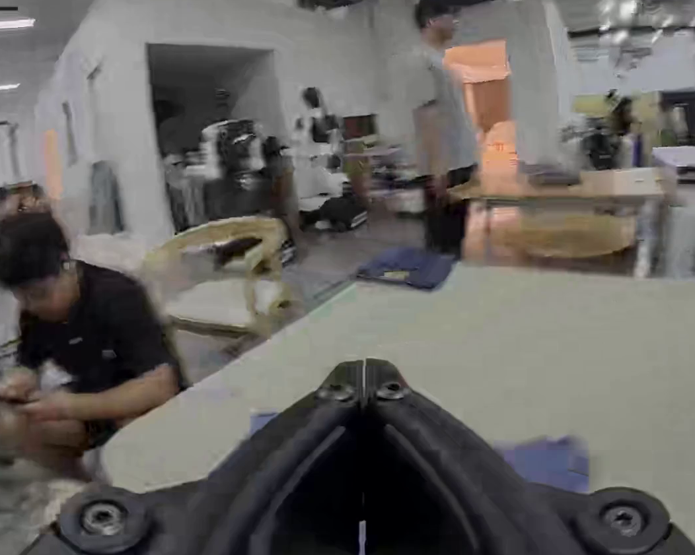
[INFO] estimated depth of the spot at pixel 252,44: 161.3 in
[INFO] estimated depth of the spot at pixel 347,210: 149.8 in
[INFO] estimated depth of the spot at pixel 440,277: 43.0 in
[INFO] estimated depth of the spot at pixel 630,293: 32.8 in
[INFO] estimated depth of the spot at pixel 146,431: 24.6 in
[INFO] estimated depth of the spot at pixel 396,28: 205.0 in
